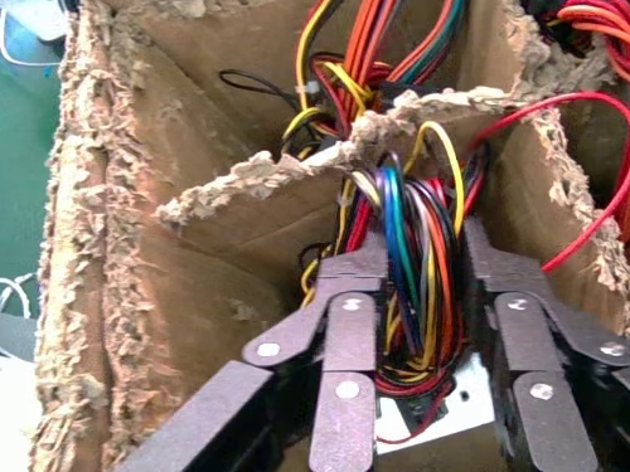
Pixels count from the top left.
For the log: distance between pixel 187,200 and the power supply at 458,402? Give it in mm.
Approximately 122 mm.
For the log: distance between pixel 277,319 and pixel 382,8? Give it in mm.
Approximately 128 mm.
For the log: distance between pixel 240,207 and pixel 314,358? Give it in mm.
Approximately 78 mm.
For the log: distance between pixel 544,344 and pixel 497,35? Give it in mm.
Approximately 109 mm.
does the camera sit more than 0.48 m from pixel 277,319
No.
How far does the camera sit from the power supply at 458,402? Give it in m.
Approximately 0.203 m.
